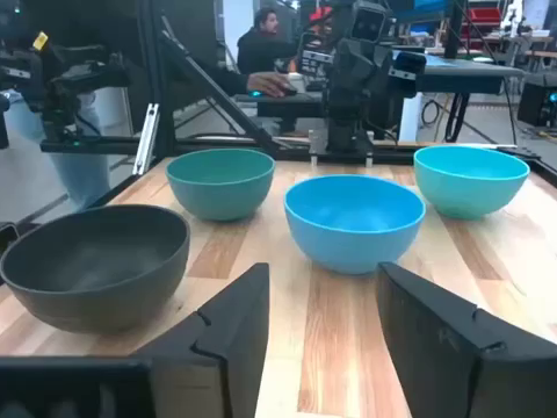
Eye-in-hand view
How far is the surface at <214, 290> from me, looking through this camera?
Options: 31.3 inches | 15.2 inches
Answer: 15.2 inches
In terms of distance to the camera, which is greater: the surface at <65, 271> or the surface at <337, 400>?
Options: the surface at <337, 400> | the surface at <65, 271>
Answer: the surface at <65, 271>
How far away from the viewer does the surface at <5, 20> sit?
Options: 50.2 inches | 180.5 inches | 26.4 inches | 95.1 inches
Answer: 26.4 inches
